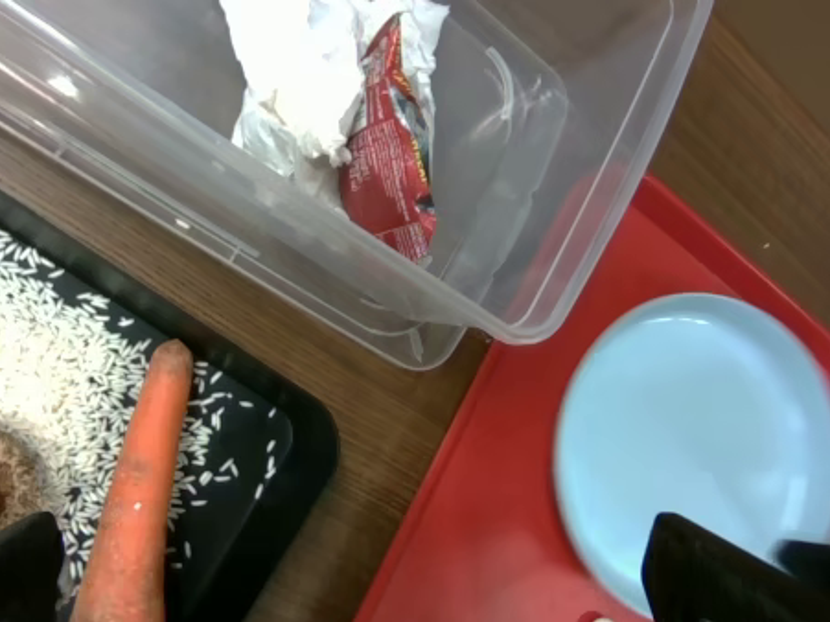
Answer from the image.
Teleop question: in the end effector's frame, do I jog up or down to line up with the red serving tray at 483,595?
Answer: The gripper should go down.
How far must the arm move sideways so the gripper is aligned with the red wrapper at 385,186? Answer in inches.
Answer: 0.4 in right or so.
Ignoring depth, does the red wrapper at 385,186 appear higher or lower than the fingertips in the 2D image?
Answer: In the 2D image, the red wrapper at 385,186 appears higher than the fingertips.
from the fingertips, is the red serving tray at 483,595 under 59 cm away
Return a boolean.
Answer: true
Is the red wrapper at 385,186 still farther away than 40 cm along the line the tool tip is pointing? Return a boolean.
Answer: false
